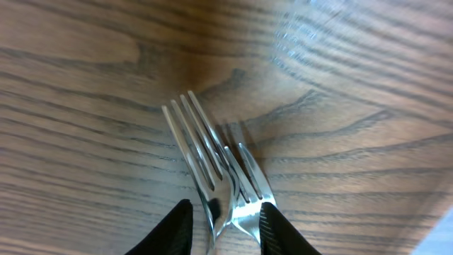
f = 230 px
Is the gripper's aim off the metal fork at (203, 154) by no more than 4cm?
Yes.

